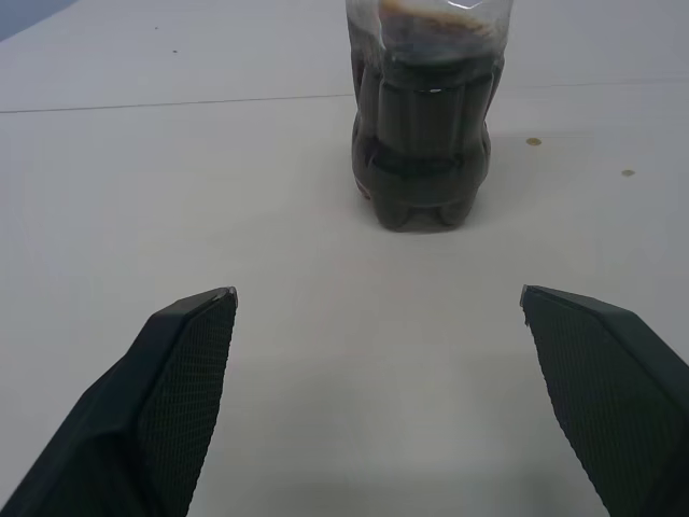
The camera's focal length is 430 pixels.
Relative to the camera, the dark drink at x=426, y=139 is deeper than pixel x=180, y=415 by 3.8in.
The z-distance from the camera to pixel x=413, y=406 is 4.8in.
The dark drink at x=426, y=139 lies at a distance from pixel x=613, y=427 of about 4.8in.
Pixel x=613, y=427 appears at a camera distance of 2.7in.
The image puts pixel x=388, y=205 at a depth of 7.1in.
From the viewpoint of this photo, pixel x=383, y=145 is 6.8in away.
